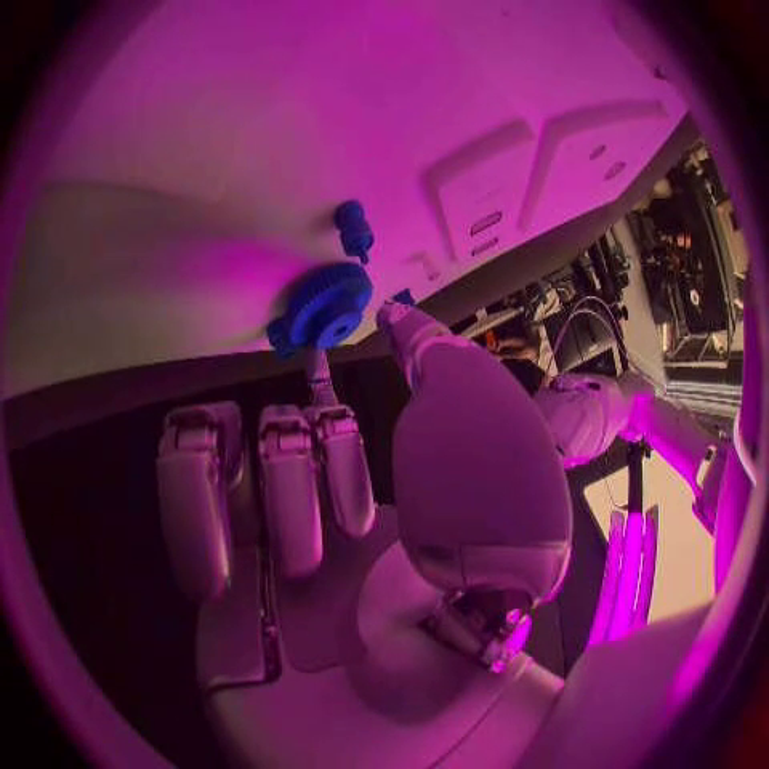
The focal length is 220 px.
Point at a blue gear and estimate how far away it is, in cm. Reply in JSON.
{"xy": [329, 303], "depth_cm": 12.2}
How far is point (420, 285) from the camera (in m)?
0.206
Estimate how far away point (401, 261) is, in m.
0.145
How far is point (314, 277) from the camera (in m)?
0.112
